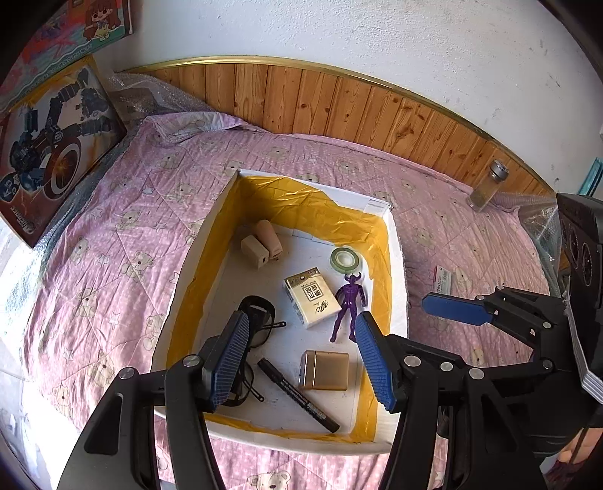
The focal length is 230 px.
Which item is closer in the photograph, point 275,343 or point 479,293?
point 275,343

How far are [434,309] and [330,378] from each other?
143 millimetres

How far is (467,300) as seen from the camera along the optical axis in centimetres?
13.9

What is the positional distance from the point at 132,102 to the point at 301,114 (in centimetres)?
52.4

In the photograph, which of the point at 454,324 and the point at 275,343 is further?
the point at 454,324

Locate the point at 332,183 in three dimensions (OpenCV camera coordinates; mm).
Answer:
(72, -165, 510)

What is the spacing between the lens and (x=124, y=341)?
0.243 m

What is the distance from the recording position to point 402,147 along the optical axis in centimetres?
59.9

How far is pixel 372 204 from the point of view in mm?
314

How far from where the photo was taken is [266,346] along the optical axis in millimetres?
289

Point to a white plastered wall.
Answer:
(377, 41)

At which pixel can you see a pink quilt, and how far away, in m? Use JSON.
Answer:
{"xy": [112, 210], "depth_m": 0.361}

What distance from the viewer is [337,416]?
0.808ft

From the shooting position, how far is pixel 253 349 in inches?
11.16

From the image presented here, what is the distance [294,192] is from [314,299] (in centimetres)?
15.3

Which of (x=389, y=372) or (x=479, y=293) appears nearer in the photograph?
(x=389, y=372)

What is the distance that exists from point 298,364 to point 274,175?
0.842ft

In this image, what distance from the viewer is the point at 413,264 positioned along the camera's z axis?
1.346ft

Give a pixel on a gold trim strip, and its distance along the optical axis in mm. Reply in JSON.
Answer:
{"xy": [263, 59], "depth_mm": 436}

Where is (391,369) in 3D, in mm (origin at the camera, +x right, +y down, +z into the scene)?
(32, 41, 72)
